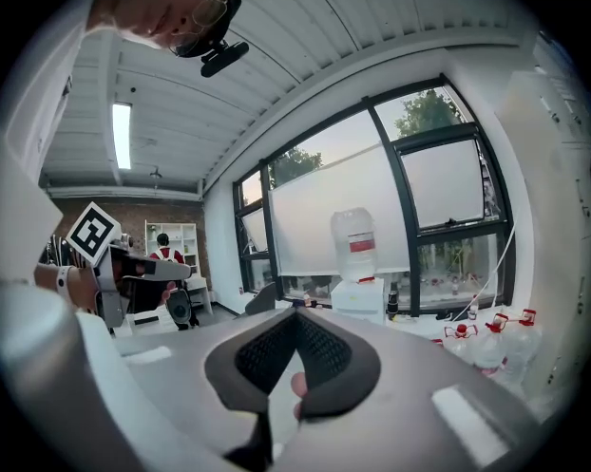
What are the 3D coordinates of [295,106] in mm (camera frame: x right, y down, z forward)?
(-2, -1530, 1372)

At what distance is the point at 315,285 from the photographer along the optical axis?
1730 mm

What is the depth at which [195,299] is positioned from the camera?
8.625 feet

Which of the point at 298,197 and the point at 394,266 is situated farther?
the point at 298,197

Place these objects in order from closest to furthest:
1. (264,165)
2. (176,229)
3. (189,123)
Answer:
(189,123) → (264,165) → (176,229)

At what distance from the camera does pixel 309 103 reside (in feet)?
4.285

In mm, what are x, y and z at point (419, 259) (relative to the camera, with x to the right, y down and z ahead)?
(1081, 205, 1024)

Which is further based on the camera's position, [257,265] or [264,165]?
[257,265]

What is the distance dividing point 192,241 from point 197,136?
2.088 metres

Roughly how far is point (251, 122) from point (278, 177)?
924 millimetres

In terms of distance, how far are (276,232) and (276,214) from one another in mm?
267

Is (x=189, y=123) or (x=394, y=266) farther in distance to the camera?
(x=189, y=123)

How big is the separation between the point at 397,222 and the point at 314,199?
36.95 inches

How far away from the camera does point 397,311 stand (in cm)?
102.5

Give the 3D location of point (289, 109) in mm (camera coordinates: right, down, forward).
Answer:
(-70, -1514, 1403)

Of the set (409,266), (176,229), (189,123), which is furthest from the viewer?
(176,229)

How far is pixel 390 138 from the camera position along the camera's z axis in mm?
1104

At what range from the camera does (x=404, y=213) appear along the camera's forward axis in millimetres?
1053

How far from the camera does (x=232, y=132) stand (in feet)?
5.961

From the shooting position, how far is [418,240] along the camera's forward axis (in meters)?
0.991

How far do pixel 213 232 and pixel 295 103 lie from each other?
8.885ft

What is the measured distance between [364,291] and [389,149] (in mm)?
1264

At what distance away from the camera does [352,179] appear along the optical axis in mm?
1396
